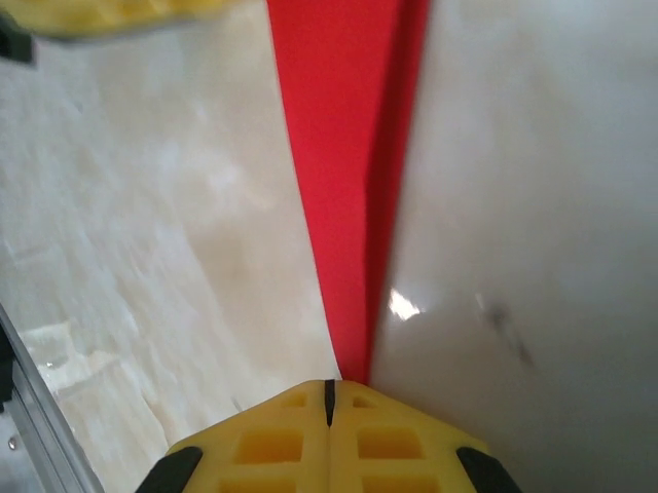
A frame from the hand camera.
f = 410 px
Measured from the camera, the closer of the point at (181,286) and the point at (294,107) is the point at (294,107).
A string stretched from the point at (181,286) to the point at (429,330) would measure 3.5 inches.
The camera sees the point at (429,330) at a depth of 3.1 inches.
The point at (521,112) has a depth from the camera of 2.5 inches.
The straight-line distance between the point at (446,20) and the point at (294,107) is 1.4 inches.
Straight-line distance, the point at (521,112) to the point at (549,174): 0.4 inches.
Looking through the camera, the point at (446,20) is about 2.7 inches away.
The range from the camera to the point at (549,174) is 2.5 inches.
